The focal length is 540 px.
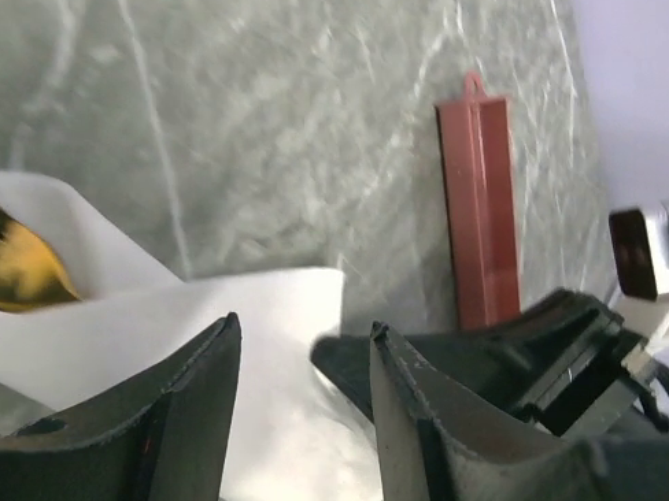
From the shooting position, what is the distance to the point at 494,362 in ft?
0.720

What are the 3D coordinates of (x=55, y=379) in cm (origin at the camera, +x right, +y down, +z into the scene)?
(-8.5, 3.9, 15.9)

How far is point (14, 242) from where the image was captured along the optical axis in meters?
0.153

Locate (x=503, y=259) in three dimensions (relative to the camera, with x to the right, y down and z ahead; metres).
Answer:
(0.108, 0.006, 0.344)

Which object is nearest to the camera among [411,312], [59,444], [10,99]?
[59,444]

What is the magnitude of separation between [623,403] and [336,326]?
0.121 metres

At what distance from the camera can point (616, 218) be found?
9.88 inches

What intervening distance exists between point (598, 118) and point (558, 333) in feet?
1.285

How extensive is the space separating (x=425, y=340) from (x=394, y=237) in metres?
0.076

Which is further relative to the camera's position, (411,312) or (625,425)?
(411,312)

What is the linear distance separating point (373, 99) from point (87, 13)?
0.470 feet

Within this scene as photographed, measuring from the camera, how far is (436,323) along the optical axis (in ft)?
1.067

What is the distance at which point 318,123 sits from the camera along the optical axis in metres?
0.249

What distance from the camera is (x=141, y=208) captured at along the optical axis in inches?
7.42

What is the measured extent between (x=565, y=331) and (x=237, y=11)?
0.597ft

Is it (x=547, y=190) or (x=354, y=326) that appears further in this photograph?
(x=547, y=190)

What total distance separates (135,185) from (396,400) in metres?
0.130

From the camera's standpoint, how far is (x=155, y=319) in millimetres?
183

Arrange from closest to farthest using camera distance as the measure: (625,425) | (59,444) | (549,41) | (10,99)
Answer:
(59,444)
(10,99)
(625,425)
(549,41)

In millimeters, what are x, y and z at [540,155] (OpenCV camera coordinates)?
(160, -74, 422)

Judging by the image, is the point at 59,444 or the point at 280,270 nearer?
the point at 59,444

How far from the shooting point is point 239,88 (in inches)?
8.52

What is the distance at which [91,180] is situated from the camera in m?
0.175
